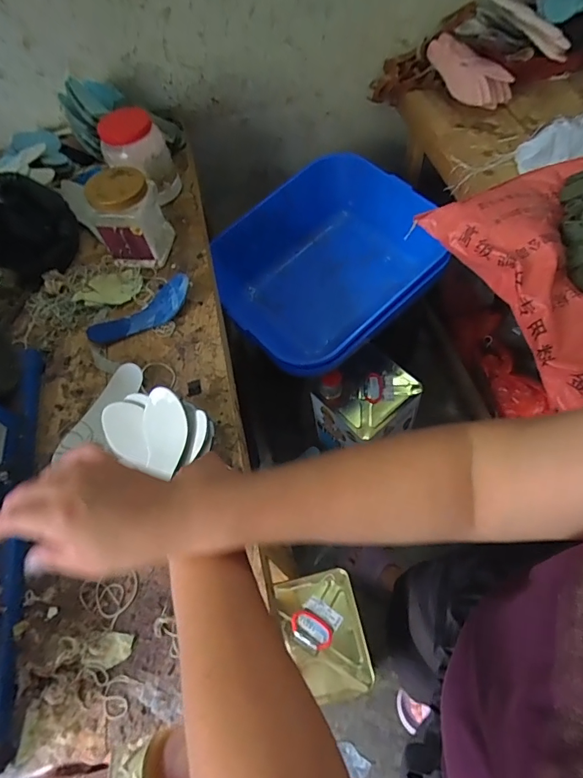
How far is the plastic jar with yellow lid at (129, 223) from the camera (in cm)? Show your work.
Opposite edges: (110, 167), (151, 267)
Physical size ≈ 23.2 cm
Size in the image = √((151 − 110)² + (267 − 167)²) = 108 px
Focal length ≈ 440 px
Depth = focal length × physical size / size in the image = 440 × 23.2 / 108 = 94.5 cm
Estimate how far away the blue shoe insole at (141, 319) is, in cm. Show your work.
Opposite edges: (88, 339), (189, 279)
Physical size ≈ 24.2 cm
Size in the image = √((189 − 88)² + (339 − 279)²) = 117 px
Depth = focal length × physical size / size in the image = 440 × 24.2 / 117 = 91.0 cm
